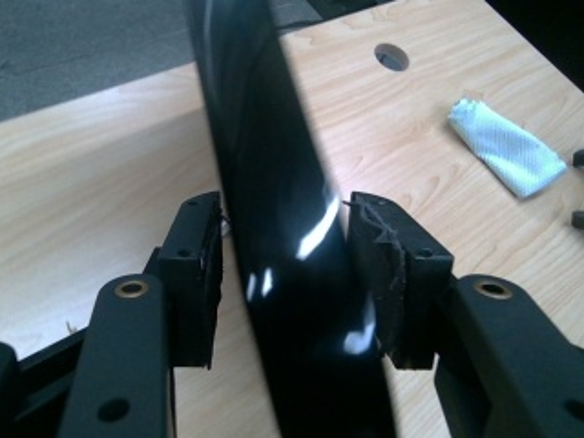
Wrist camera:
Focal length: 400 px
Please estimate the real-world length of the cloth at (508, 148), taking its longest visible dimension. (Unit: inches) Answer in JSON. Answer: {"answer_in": 5.3}
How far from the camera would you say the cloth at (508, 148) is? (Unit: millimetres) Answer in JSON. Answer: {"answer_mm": 446}
